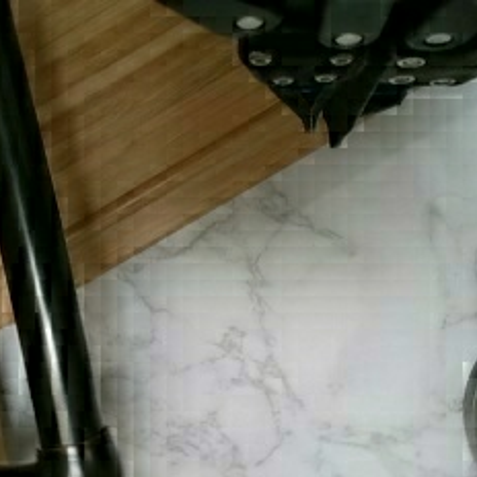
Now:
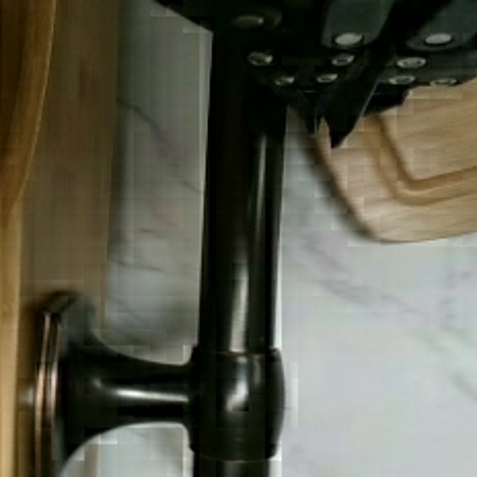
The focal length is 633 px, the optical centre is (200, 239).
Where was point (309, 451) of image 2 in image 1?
out of view
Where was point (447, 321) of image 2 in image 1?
hidden
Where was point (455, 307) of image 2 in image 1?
hidden
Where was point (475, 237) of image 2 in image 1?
hidden
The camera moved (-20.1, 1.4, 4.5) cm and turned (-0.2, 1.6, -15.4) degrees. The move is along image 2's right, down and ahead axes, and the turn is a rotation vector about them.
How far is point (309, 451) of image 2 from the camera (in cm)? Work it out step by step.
Same point in image 1: out of view, so can't triangulate
Depth ≈ 25.8 cm
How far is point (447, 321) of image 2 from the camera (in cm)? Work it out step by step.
Same point in image 1: hidden, so can't triangulate
Depth ≈ 25.4 cm
